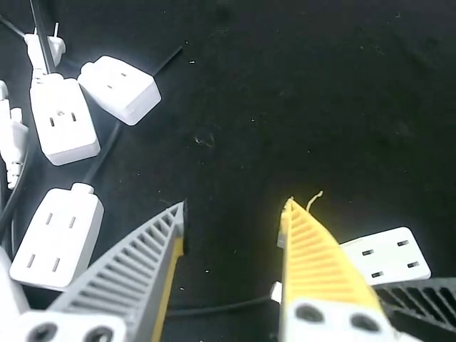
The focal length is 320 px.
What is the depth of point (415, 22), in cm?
30.1
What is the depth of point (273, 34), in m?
0.277
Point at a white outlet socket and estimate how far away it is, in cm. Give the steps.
Location: (63, 117)
Opposite edges: (36, 123), (88, 110)
Span in the image = √((88 - 36)² + (123 - 110)²) = 54 px
Physical span ≈ 3.1 cm
Depth = focal length · physical span / span in the image = 320 · 3.1 / 54 = 18.4 cm
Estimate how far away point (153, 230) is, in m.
0.110
